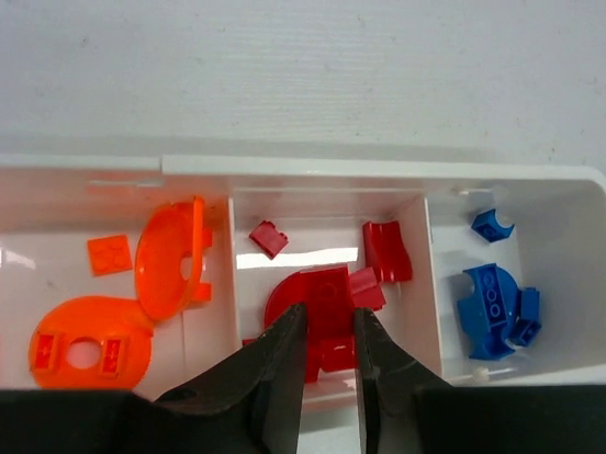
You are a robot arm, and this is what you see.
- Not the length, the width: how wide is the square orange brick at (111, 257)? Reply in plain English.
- Looks like 1.6 centimeters.
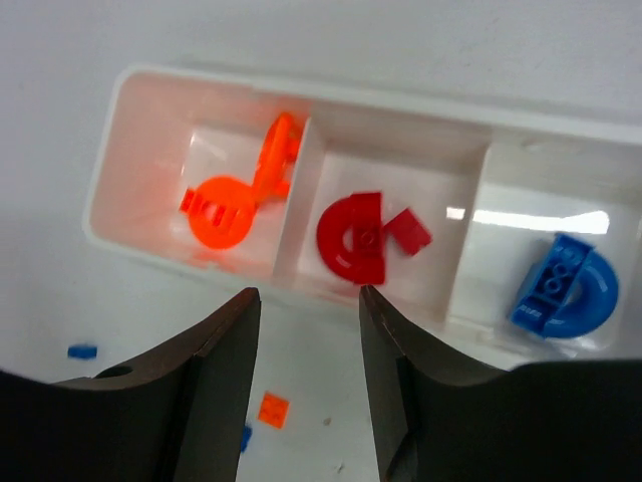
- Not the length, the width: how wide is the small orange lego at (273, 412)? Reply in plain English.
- Looks like 1.6 centimeters.
